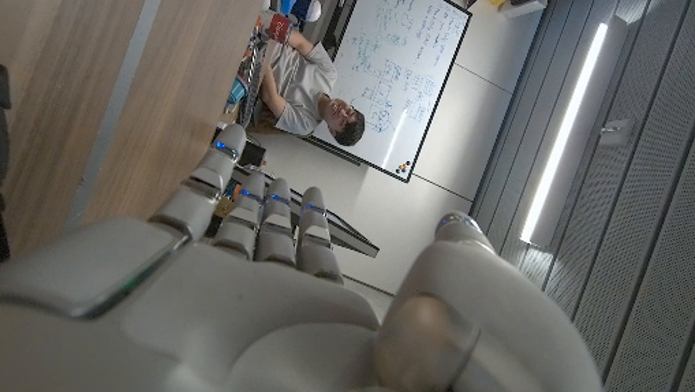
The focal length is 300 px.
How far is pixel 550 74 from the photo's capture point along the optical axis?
2.03m

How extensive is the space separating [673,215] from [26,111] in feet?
5.82

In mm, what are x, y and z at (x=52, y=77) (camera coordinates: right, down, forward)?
(-170, -63, 169)

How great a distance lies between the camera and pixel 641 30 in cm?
156.2

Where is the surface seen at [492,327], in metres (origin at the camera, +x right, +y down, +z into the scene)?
(0.025, 0.021, 0.053)

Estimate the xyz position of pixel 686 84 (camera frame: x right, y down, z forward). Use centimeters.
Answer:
(143.0, -43.9, 130.9)

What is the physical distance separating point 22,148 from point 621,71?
2.21 meters

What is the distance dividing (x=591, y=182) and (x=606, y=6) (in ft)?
3.46

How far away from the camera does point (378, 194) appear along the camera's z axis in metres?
2.17

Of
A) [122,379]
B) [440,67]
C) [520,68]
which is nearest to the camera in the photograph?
[122,379]

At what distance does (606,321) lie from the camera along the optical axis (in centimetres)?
128.5

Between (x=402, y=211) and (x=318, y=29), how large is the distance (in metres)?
1.28

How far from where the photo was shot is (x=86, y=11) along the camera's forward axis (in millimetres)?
175

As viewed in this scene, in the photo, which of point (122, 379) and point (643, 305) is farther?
point (643, 305)

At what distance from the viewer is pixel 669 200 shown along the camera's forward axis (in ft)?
4.03

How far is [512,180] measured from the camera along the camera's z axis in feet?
6.64

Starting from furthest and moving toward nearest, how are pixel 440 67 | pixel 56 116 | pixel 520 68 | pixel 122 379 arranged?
pixel 520 68 → pixel 440 67 → pixel 56 116 → pixel 122 379

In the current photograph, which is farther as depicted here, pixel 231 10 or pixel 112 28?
pixel 231 10

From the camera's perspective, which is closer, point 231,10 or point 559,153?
point 231,10

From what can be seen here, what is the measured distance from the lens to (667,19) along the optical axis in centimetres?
146.5

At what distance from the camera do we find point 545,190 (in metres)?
1.65

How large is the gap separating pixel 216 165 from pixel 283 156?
1990mm

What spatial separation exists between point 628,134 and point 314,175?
5.525 ft
